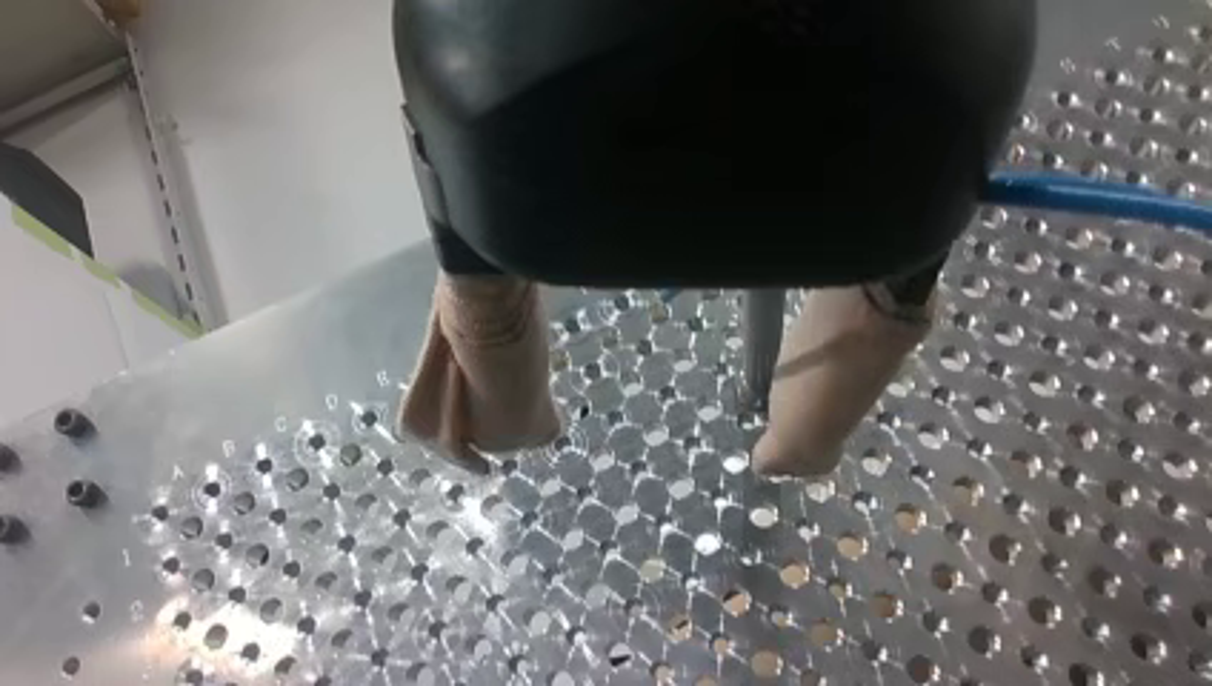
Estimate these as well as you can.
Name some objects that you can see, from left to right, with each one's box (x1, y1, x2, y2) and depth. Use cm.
- black bolt: [0, 514, 29, 546]; 31.0 cm
- metal rod: [0, 57, 131, 137]; 133.7 cm
- black panel: [0, 143, 94, 257]; 99.2 cm
- black bolt: [54, 409, 94, 440]; 32.1 cm
- black bolt: [66, 480, 106, 509]; 31.0 cm
- metal rod: [743, 289, 786, 409]; 24.0 cm

